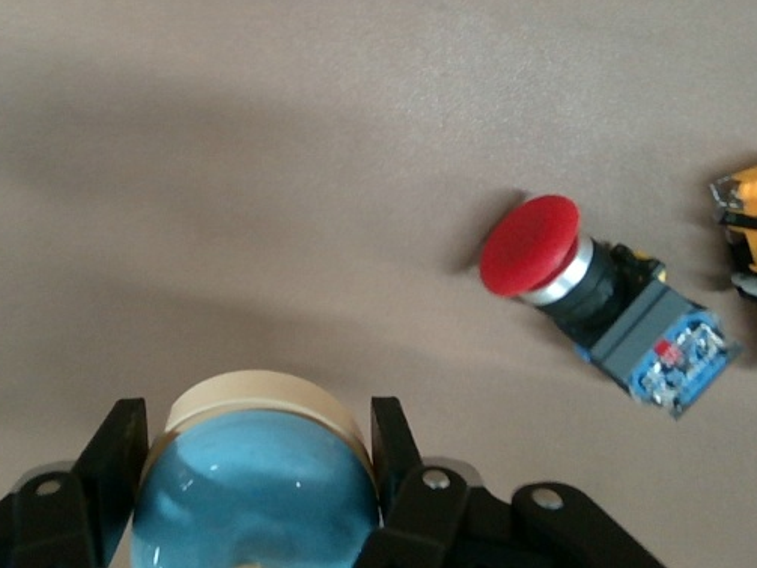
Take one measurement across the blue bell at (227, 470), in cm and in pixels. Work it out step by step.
True size: about 5.4 cm
Opposite edges: (143, 470), (372, 470)
Size in the image = 372 - 143 = 229 px
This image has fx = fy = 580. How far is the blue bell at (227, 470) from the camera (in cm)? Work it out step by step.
Depth = focal length * true size / size in the image = 580 * 5.4 / 229 = 13.7 cm
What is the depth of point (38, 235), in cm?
20.6
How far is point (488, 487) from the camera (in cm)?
22.1
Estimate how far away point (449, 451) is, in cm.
21.9
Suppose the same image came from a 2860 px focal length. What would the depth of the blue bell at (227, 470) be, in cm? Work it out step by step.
Depth = focal length * true size / size in the image = 2860 * 5.4 / 229 = 67.4 cm
